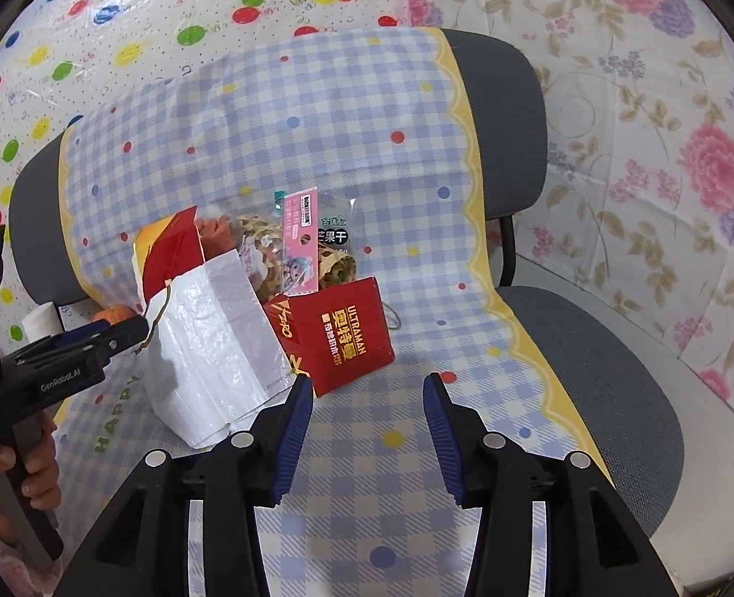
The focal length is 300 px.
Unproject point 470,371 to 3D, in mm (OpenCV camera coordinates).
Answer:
(92, 64, 251)

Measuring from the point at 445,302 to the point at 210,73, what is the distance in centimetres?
40.9

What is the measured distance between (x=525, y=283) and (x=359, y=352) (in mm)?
431

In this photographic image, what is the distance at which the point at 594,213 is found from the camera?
0.351 meters

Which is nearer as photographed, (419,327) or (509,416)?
(509,416)

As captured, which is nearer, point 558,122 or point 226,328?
point 226,328

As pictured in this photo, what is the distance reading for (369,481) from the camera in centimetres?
17.3

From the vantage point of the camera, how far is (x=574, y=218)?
0.389 meters

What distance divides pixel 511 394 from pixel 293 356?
17.7 centimetres

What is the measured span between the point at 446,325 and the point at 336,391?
0.454 feet

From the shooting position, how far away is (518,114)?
0.294 m

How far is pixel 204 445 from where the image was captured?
186 millimetres

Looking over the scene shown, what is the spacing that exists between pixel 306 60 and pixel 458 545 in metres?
0.468

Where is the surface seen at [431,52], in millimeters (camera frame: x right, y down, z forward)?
(79, -304, 275)

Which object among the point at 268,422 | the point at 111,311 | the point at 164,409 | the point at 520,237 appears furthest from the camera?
the point at 520,237

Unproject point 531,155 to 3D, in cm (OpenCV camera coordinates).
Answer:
(20.9, -18.3, 31.3)

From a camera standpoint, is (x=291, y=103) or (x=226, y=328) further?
(x=291, y=103)

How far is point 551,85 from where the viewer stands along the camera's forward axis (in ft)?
1.034

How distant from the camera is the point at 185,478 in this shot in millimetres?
61

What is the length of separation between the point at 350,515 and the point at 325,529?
18 mm

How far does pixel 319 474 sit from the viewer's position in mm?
178

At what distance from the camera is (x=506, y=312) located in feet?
1.031

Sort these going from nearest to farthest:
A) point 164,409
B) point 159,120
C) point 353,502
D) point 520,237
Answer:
1. point 353,502
2. point 164,409
3. point 159,120
4. point 520,237
